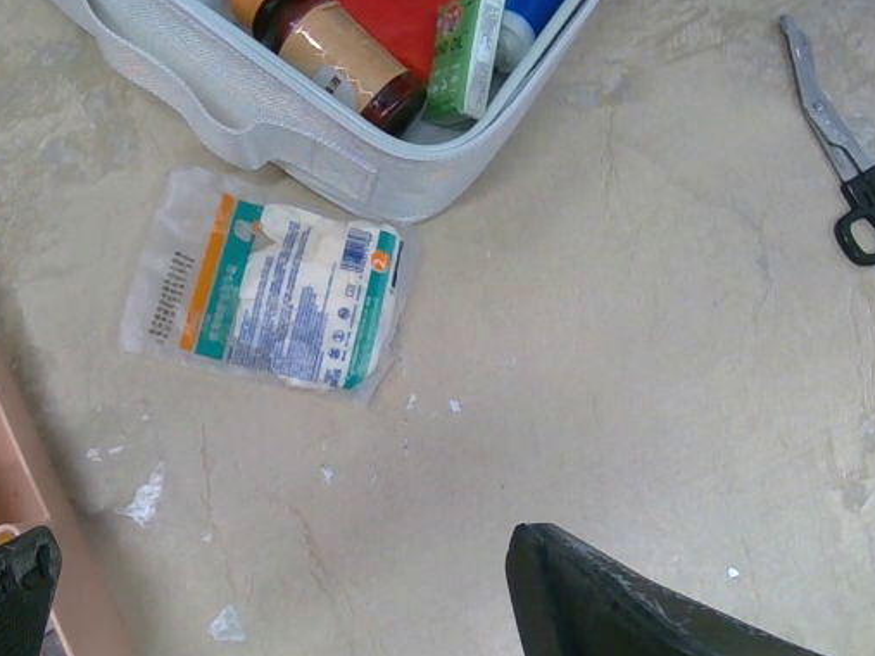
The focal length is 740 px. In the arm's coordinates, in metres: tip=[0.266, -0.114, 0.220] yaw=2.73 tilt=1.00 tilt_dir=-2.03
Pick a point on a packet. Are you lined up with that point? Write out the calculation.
Packet: at (271, 287)
Spot straight below the gripper: (282, 540)
Gap right in the image: about -0.008 m
Gap up in the image: about 0.120 m
Image right, in the arm's axes = (cos(yaw), sin(yaw)) = (cos(2.73), sin(2.73)) = (-0.916, 0.400)
Image up, in the arm's axes = (-sin(yaw), cos(yaw)) = (-0.400, -0.916)
Move = gap right * image right + gap up * image up = -0.008 * (-0.916, 0.400) + 0.120 * (-0.400, -0.916) = (-0.041, -0.113) m
Goal = tip + move = (0.266, -0.114) + (-0.041, -0.113) = (0.225, -0.227) m
Length of the move = sqrt((-0.041)^2 + (-0.113)^2) = 0.120 m
Lined up (within 0.02 m)? 0.120 >= 0.02, so no
